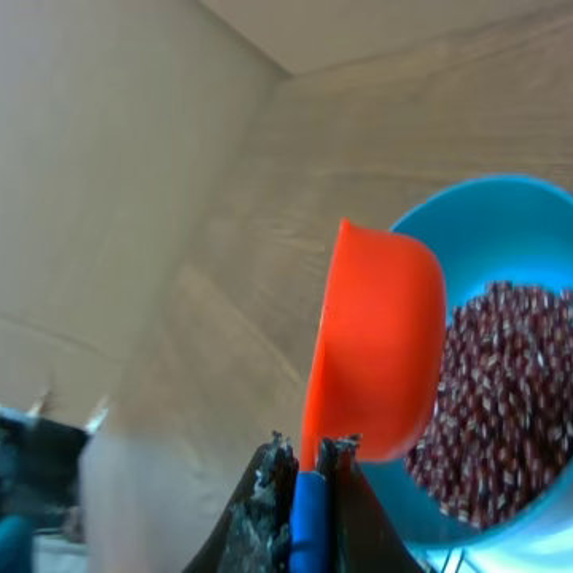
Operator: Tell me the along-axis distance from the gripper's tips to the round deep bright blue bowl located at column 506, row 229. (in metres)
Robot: 0.180 m or so.
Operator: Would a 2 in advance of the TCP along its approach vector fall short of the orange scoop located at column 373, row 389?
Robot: no
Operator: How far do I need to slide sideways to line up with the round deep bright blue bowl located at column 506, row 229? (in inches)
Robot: I'd say 3.7 in right.
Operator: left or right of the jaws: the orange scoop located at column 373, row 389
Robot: The answer is right.
